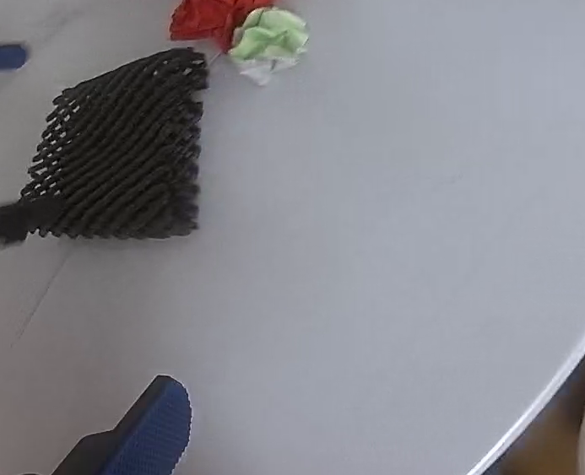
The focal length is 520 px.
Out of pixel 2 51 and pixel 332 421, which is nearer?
pixel 332 421

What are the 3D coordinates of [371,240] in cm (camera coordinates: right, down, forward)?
(3.4, 0.1, 22.5)

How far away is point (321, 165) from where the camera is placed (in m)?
0.243

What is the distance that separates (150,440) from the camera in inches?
3.86

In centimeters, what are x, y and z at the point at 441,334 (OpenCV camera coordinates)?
(6.0, 4.0, 20.4)

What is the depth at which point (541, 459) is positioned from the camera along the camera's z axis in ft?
1.757

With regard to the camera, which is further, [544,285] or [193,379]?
[193,379]

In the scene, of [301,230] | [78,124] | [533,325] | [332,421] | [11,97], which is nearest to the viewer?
[533,325]

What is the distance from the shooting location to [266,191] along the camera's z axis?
0.253 metres

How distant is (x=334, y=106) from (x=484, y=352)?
0.439ft

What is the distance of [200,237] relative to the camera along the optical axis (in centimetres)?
26.4

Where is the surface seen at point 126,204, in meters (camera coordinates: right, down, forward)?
(-0.089, -0.017, 0.266)

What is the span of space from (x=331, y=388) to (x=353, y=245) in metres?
0.063

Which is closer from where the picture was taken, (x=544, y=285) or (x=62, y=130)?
(x=544, y=285)

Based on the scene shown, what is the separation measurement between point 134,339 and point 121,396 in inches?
1.30

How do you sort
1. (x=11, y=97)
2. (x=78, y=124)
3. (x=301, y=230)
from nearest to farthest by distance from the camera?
(x=301, y=230), (x=78, y=124), (x=11, y=97)

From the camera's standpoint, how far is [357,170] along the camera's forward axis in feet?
0.770

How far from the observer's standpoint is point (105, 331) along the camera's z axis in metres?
0.281

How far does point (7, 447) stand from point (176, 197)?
0.758ft

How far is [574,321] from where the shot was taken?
0.182m

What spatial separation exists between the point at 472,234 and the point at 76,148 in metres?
0.225

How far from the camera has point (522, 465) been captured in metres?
0.560

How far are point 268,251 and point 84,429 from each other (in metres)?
0.160
